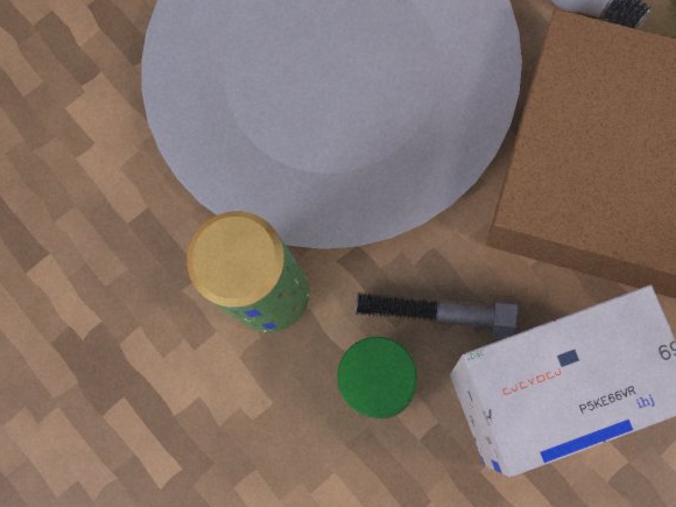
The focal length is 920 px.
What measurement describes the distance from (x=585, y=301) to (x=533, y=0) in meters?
0.218

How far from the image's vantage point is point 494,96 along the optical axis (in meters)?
0.624

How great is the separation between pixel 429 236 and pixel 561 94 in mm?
128

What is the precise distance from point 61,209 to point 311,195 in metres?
0.178

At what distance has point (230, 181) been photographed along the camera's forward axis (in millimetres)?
630

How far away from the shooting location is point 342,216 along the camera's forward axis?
0.618 metres

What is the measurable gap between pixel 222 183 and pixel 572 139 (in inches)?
9.23

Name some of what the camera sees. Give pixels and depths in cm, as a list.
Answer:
- box (574, 384): 43.9 cm
- cylinder (378, 377): 53.3 cm

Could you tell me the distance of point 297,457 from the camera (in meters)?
0.603

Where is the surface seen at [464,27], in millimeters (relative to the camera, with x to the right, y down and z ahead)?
(88, -158, 640)

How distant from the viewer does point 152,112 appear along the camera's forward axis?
0.639 metres

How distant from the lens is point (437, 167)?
0.620 meters

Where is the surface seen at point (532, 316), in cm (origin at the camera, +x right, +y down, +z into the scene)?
(12.9, 4.2, 60.8)

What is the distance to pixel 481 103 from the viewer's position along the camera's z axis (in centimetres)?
62.6

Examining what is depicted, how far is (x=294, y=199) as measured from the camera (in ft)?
2.052
